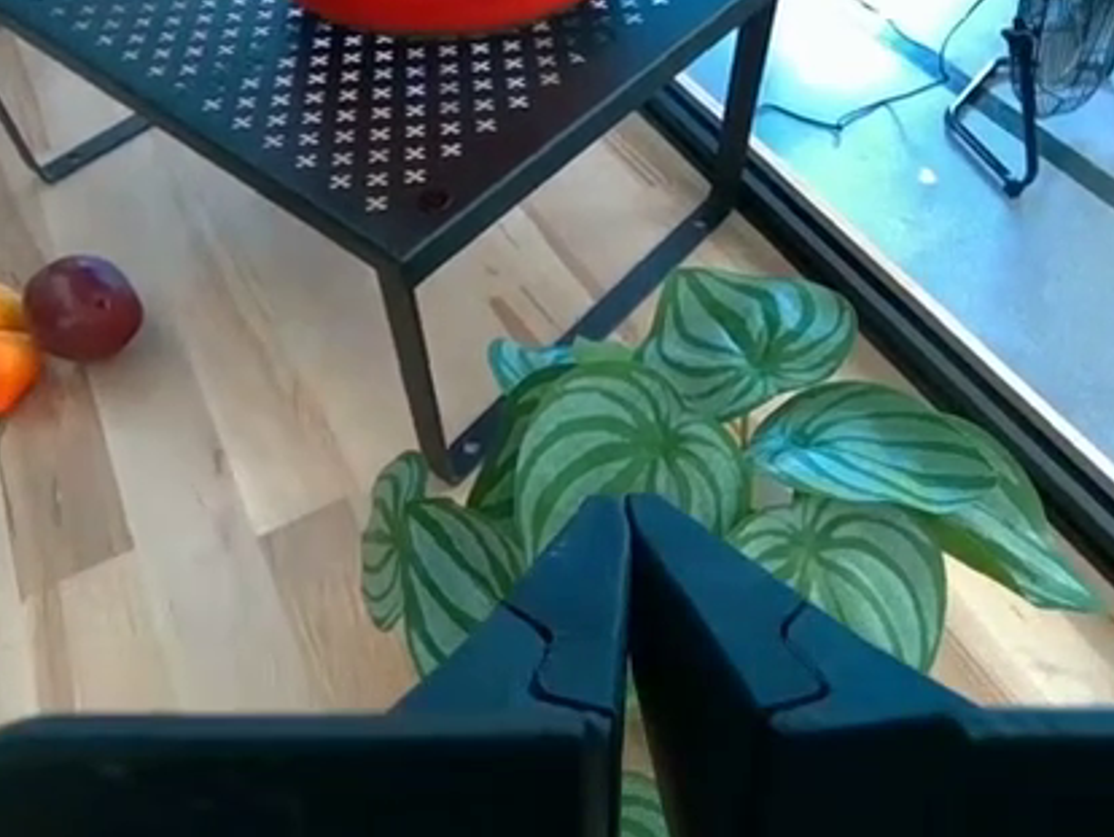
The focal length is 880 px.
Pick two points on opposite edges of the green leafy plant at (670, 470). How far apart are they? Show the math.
True size ~ 18.6 cm
Endpoints: (379, 474), (1017, 467)
Apparent size = sqrt((1017 - 379)**2 + (474 - 467)**2) = 638 px
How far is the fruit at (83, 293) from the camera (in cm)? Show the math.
True size ~ 4.5 cm
Endpoints: (83, 257), (83, 359)
Apparent size = 359 - 257 = 102 px
Depth = focal length * true size / apparent size = 880 * 4.5 / 102 = 38.8 cm
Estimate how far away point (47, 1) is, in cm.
33.6
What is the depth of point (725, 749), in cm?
6.6
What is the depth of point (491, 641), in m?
0.07
